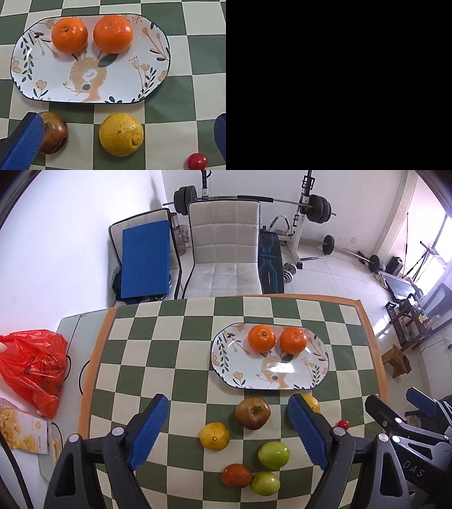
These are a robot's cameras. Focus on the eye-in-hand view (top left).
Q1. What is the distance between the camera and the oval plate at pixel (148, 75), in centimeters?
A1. 36.4 cm

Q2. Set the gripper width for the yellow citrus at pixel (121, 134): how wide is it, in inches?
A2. 2.4 in

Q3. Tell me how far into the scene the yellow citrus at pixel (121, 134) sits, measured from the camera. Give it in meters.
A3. 0.281 m

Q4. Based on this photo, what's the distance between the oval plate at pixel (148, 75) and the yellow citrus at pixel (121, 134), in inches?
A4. 4.5 in

